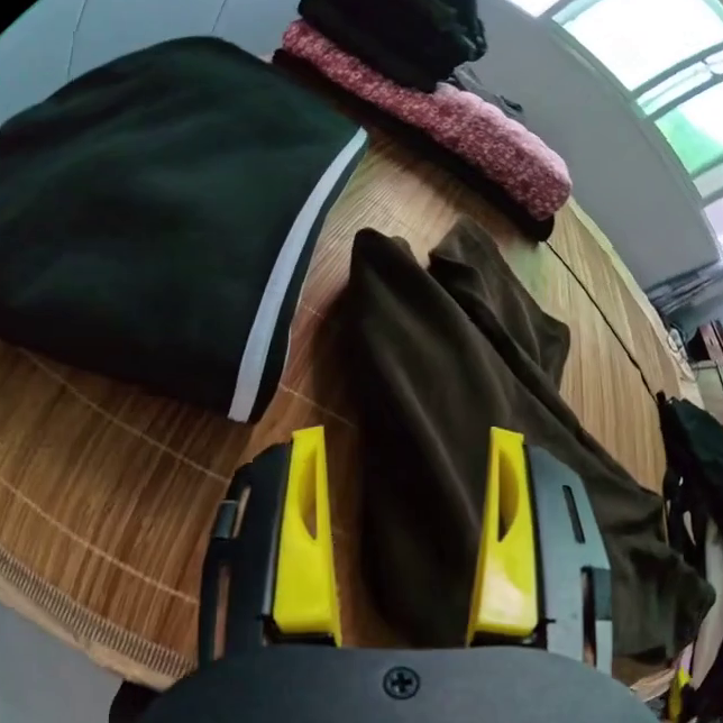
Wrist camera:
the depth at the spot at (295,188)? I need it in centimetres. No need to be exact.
Approximately 23 centimetres
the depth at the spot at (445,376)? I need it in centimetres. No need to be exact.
Approximately 24 centimetres
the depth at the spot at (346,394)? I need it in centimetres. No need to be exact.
Approximately 25 centimetres
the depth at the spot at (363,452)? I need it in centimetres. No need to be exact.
Approximately 23 centimetres
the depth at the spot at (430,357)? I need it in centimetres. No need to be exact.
Approximately 24 centimetres
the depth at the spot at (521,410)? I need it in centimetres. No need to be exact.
Approximately 32 centimetres
